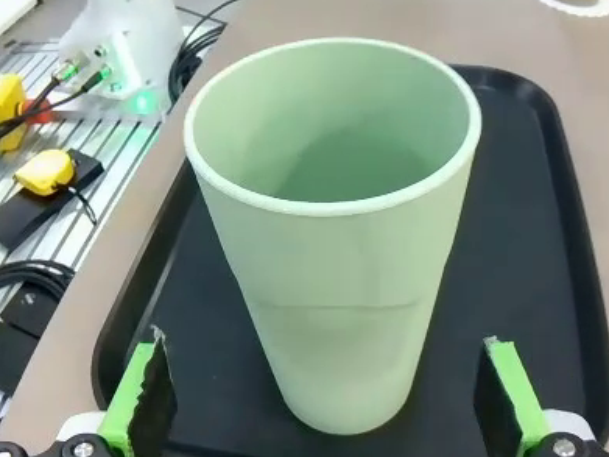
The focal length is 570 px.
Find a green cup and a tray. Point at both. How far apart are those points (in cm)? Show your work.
Green cup: at (330, 147), depth: about 21.5 cm
Tray: at (520, 279), depth: about 30.4 cm
Difference in the image plane: about 13.0 cm
Depth difference = 30.4 - 21.5 = 8.9 cm
Straight-line distance = sqrt(difference in the image plane^2 + depth difference^2) = sqrt(13.0^2 + 8.9^2) = 15.8 cm
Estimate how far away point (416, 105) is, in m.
0.19
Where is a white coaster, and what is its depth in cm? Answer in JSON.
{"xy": [591, 11], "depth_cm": 54.7}
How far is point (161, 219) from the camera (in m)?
0.34
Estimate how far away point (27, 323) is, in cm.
46.4
